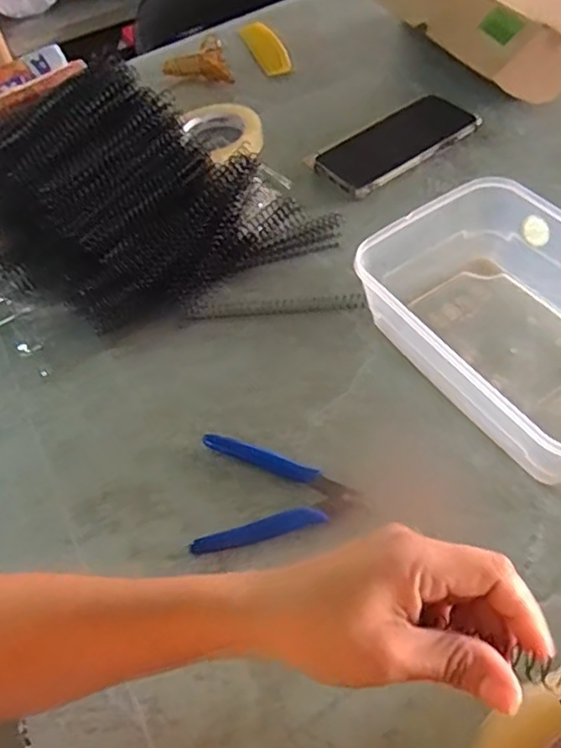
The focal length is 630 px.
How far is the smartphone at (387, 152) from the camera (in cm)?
64.8
